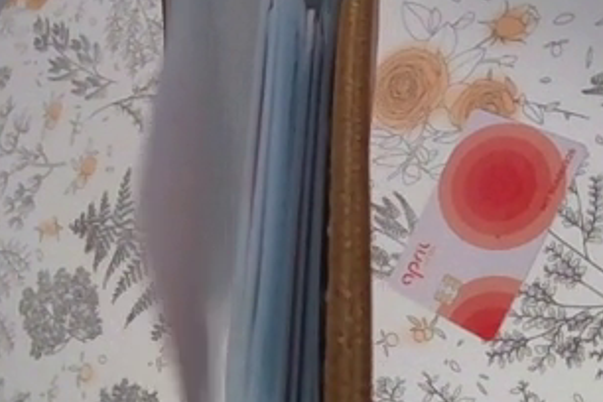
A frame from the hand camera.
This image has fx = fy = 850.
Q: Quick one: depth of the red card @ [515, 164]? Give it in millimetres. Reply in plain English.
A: The red card @ [515, 164] lies at roughly 346 millimetres from the camera.
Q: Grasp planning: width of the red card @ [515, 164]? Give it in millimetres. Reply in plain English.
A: In reality, the red card @ [515, 164] is 51 millimetres wide.
